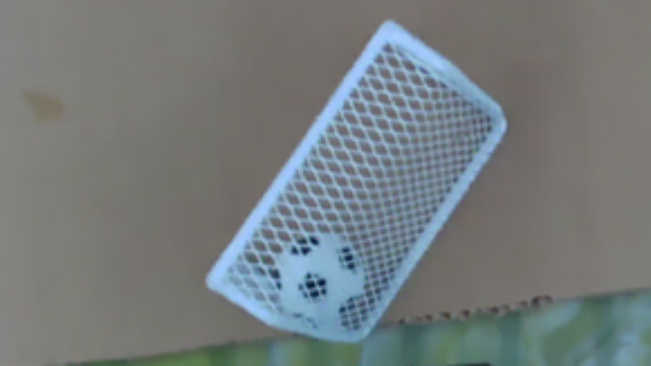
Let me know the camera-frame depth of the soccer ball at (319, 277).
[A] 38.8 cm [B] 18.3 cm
[A] 38.8 cm
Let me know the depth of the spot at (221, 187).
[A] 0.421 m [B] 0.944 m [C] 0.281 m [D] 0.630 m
[A] 0.421 m
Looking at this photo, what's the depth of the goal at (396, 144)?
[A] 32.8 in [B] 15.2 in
[B] 15.2 in
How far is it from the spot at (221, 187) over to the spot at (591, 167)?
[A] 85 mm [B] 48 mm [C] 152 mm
[C] 152 mm
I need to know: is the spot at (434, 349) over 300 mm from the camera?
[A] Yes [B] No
[A] Yes
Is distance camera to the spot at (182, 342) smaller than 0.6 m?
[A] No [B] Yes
[B] Yes
